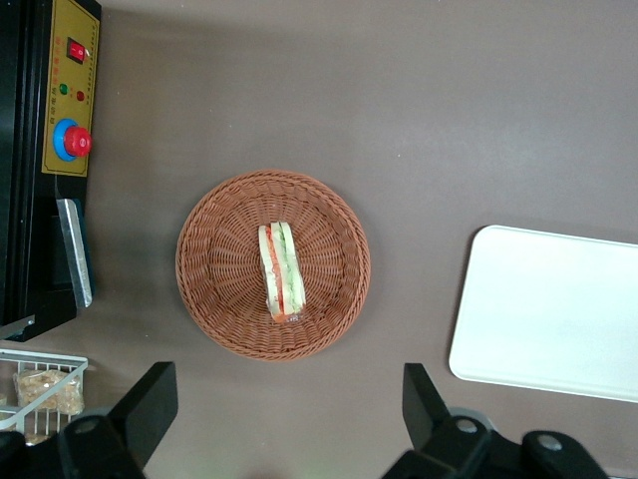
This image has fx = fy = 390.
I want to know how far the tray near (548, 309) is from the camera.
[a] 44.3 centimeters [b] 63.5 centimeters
[b] 63.5 centimeters
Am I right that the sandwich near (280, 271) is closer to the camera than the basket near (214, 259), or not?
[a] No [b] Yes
[b] Yes
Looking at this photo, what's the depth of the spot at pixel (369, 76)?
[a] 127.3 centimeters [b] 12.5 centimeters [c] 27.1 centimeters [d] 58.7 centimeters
[d] 58.7 centimeters
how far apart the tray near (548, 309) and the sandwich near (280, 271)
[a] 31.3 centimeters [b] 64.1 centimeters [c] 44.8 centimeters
[c] 44.8 centimeters
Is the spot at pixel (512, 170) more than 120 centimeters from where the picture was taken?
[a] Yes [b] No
[b] No
